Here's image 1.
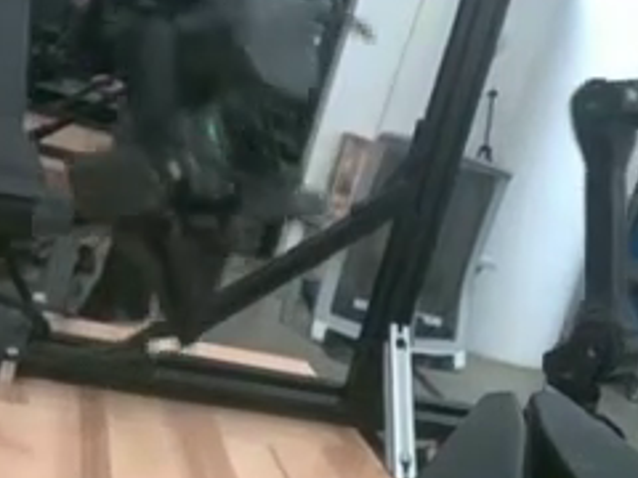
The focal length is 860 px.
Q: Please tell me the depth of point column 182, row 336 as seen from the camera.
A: That's 58 cm.
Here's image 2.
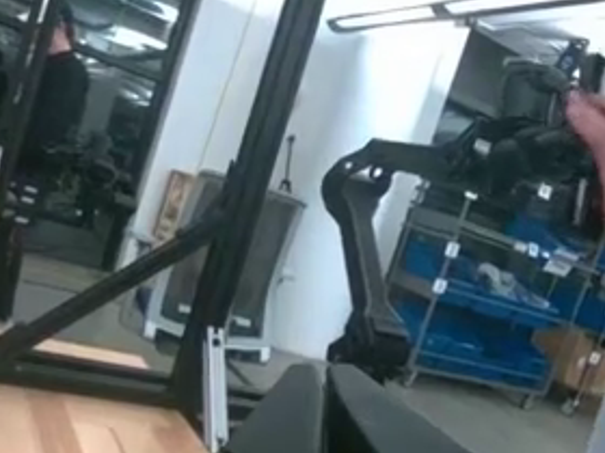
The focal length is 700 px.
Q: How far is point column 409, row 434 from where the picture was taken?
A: That's 8 cm.
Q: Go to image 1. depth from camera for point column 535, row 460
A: I'd say 9 cm.
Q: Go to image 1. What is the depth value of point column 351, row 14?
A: It's 450 cm away.
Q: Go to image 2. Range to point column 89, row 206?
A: Approximately 219 cm.
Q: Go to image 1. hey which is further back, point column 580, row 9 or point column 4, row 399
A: Point column 580, row 9 is further.
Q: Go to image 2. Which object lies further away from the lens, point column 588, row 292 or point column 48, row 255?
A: It would be point column 588, row 292.
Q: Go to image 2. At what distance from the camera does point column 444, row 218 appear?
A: Maybe 463 cm.
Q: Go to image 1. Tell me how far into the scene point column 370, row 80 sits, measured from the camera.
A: About 449 cm.
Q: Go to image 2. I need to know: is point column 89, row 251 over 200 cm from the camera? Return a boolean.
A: True
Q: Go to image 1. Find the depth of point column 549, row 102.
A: Looks like 407 cm.
